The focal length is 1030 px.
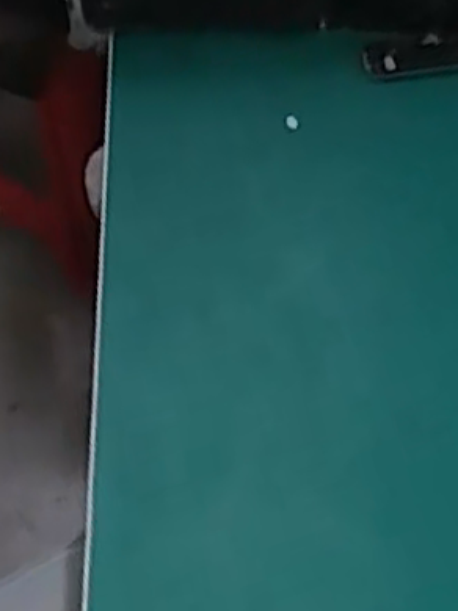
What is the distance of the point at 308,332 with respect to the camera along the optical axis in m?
0.453

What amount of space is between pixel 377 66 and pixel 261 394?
0.192 meters

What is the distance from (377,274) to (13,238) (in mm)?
833

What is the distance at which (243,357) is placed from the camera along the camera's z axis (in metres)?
0.443

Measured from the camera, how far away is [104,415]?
422mm

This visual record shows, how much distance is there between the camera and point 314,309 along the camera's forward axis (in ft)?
1.507

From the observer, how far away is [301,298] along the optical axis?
461 mm

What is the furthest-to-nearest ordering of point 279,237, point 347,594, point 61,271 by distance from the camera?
point 61,271
point 279,237
point 347,594

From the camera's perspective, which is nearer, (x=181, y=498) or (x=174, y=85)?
(x=181, y=498)

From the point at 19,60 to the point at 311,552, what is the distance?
66.6 cm

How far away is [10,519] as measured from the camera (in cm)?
116.0

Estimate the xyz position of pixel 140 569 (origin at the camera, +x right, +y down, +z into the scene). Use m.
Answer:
(-0.032, 0.096, 0.396)

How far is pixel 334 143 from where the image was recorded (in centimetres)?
50.3

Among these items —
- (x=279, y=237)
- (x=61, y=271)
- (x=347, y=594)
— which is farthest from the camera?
(x=61, y=271)

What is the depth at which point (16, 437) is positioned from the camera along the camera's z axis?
1.198 m

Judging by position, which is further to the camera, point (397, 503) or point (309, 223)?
point (309, 223)

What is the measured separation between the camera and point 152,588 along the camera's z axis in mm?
393

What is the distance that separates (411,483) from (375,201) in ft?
0.459

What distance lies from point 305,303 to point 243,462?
7.9cm

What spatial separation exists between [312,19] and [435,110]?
0.265ft

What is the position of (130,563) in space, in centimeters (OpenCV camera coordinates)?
(-3.5, 9.4, 39.7)

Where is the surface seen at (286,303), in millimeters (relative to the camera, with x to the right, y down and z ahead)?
(26, -1, 459)

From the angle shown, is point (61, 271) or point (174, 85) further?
point (61, 271)
